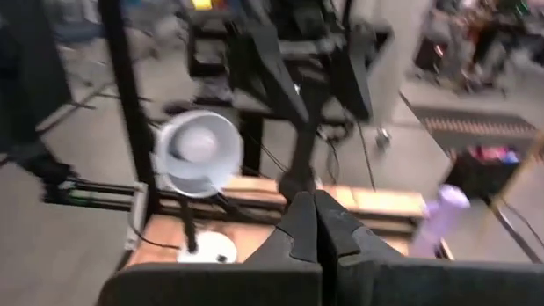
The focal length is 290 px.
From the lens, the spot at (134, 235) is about 679mm away.
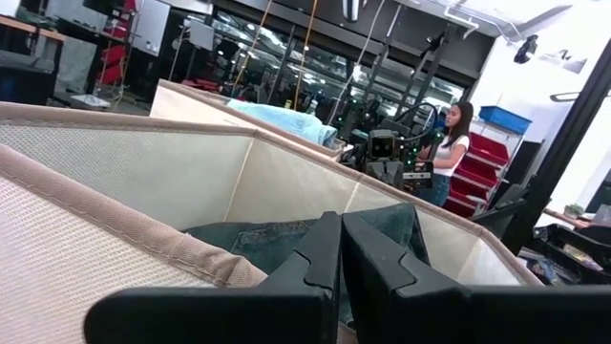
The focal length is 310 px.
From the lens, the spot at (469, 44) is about 4047mm away.
